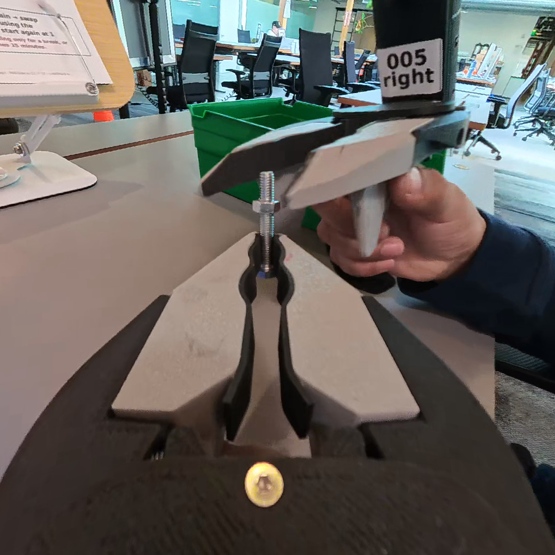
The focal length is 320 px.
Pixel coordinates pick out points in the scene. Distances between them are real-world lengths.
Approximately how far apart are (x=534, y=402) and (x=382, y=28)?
1465mm

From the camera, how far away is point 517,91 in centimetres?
380.2

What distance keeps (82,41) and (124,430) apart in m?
0.435

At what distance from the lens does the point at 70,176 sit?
40.7 centimetres

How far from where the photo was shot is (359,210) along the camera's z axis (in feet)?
0.457

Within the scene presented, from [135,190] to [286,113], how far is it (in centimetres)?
29.5

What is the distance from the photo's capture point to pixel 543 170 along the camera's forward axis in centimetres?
390.9

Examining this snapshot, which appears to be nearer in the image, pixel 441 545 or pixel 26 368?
pixel 441 545

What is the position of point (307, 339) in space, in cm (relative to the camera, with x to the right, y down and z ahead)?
(0.7, 1.5, 8.2)

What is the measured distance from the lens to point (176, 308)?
89 millimetres

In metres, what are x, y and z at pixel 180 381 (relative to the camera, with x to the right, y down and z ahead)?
(-0.022, 0.023, 0.070)

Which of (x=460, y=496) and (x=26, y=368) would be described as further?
(x=26, y=368)

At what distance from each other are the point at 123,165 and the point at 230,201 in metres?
0.195

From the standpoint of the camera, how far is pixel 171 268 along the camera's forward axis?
0.945ft

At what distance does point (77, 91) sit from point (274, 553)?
0.406m

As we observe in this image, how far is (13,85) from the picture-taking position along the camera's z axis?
26.8cm

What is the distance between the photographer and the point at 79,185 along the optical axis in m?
0.388

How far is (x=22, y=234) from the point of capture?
0.983 feet

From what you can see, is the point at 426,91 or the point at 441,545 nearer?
the point at 441,545

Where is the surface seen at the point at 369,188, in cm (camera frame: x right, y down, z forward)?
(4.0, -3.9, 13.7)
